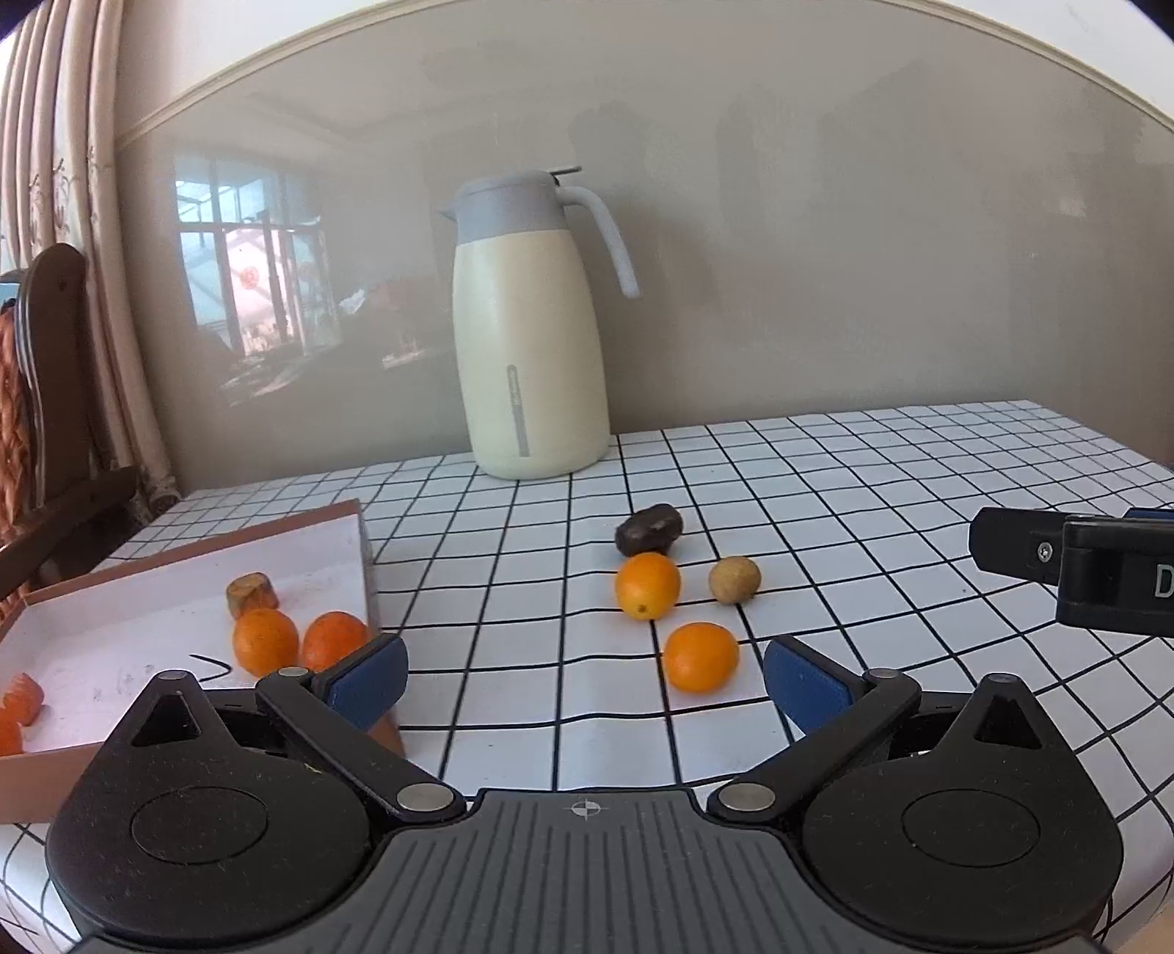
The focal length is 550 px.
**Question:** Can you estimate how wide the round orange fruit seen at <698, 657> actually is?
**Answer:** It's about 3.2 cm across.

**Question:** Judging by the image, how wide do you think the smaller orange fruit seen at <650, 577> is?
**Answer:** I'd say 3.3 cm.

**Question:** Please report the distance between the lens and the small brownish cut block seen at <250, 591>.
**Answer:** Looks like 29.4 cm.

